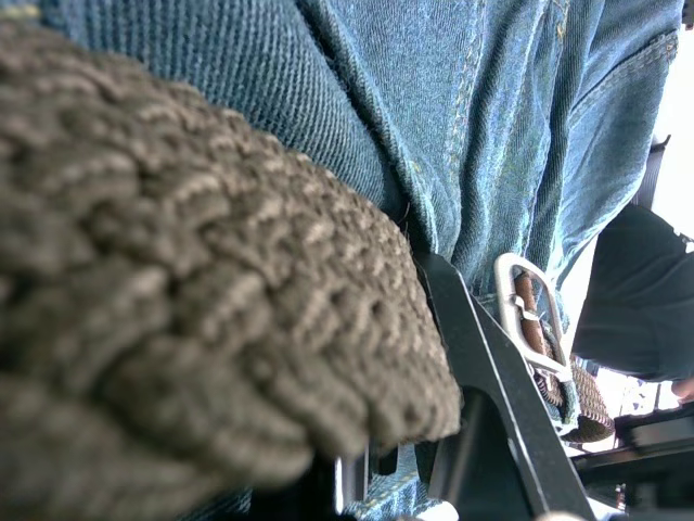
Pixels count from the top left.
The camera depth at the spot at (293, 136) is 7.5 centimeters.
Taking depth into account, the spot at (562, 142) and the spot at (275, 76) are 20.2 centimeters apart.
The estimated depth of the spot at (329, 191) from the camera is 6.8 centimeters.
Looking at the spot at (445, 361) and the spot at (562, 142), the one further back is the spot at (562, 142).
The spot at (413, 112) is more remote from the camera than the spot at (275, 76) by 3.7 centimeters.
The z-distance from the camera to the spot at (407, 25) is 10.1 centimeters.
